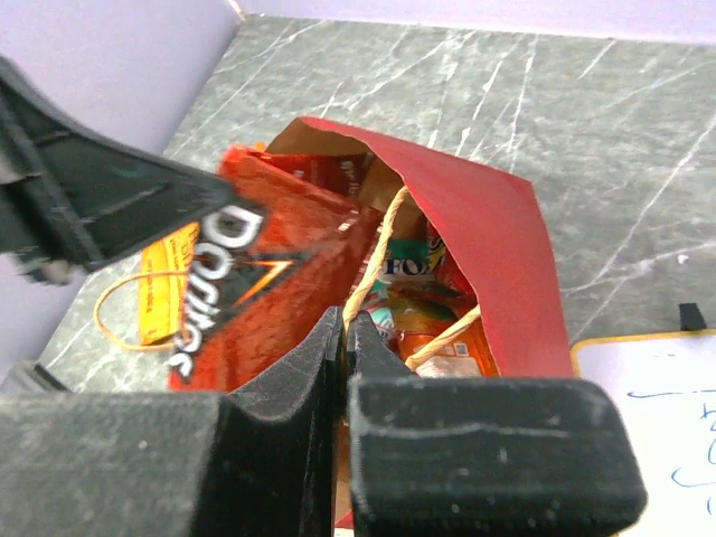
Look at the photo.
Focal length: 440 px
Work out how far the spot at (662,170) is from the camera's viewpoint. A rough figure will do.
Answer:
45 centimetres
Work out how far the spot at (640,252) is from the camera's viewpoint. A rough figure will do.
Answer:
43 centimetres
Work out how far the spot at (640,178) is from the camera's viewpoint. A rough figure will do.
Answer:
46 centimetres
